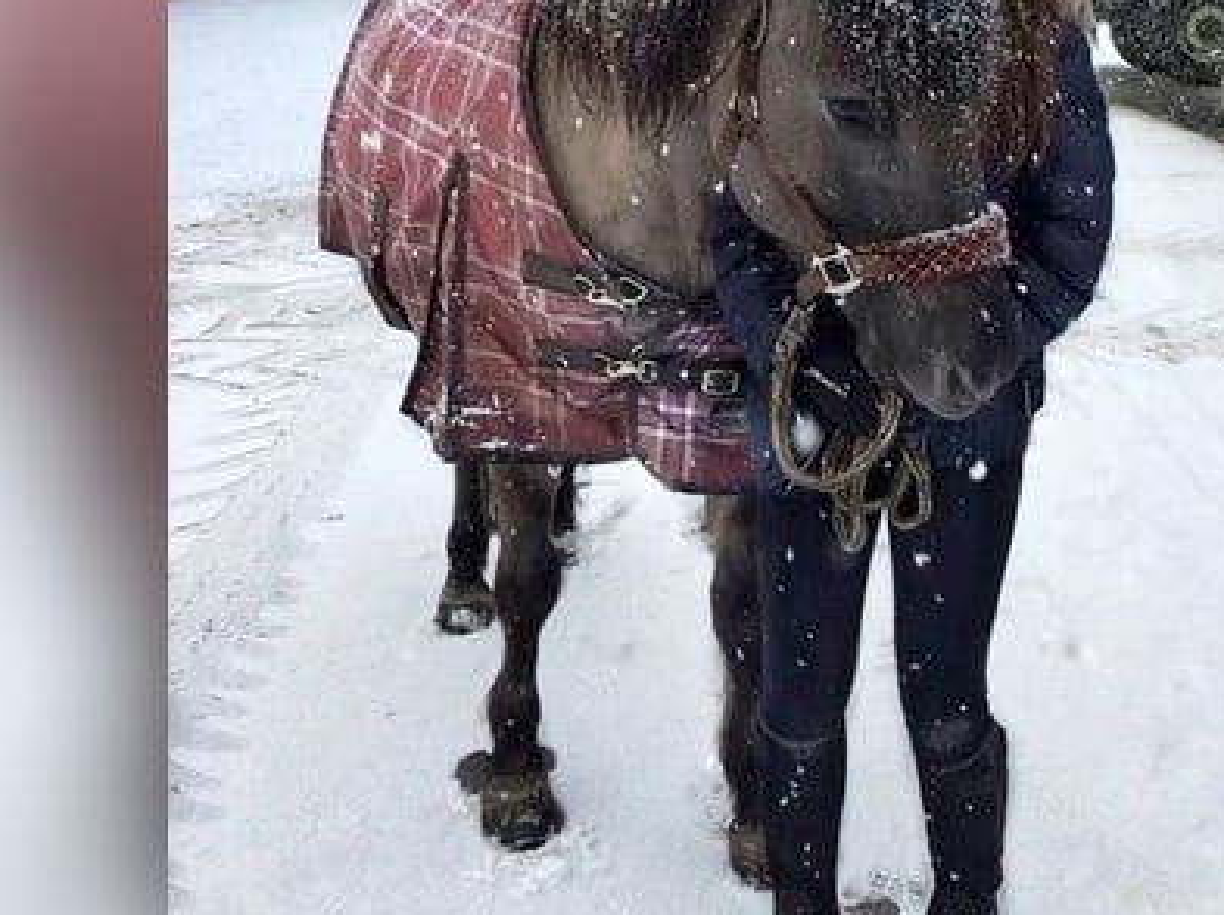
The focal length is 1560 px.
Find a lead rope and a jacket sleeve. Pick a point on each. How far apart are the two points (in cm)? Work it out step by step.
Lead rope: at (848, 452), depth ~ 195.7 cm
Jacket sleeve: at (1063, 203), depth ~ 195.1 cm
Gap across the image ~ 41.2 cm
Depth gap = 195.7 - 195.1 = 0.6 cm
Total distance = sqrt(gap across the image**2 + depth gap**2) = sqrt(41.2**2 + 0.6**2) = 41.2 cm
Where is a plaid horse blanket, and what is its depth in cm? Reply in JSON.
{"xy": [506, 238], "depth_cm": 240.4}
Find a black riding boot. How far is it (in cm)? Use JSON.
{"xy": [801, 897], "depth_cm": 218.9}
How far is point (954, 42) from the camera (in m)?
1.76
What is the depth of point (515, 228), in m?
2.39
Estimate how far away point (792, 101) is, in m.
1.86
